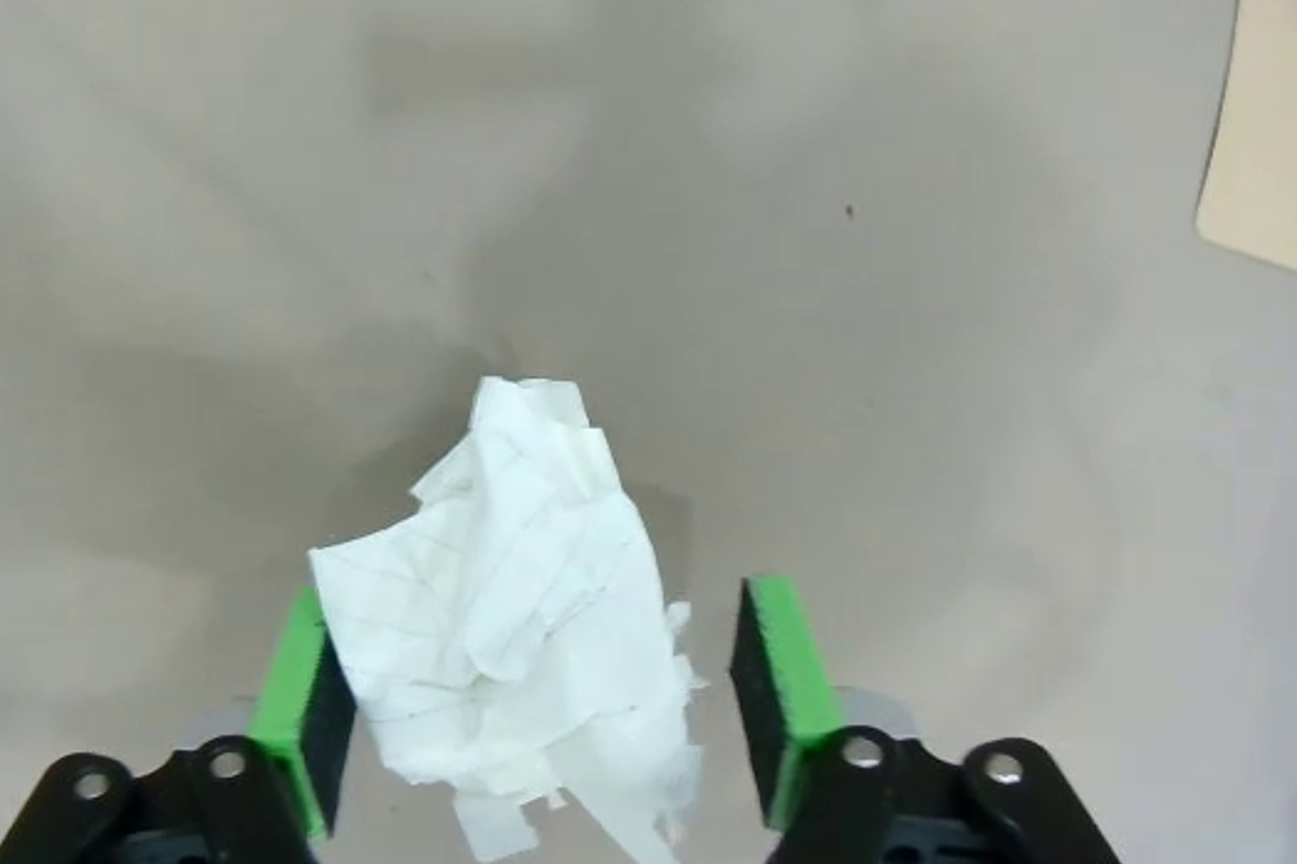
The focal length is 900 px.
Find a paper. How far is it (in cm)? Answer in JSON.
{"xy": [503, 627], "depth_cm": 11.7}
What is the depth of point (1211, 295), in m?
0.145
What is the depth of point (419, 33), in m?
0.133
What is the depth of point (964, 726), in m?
0.176
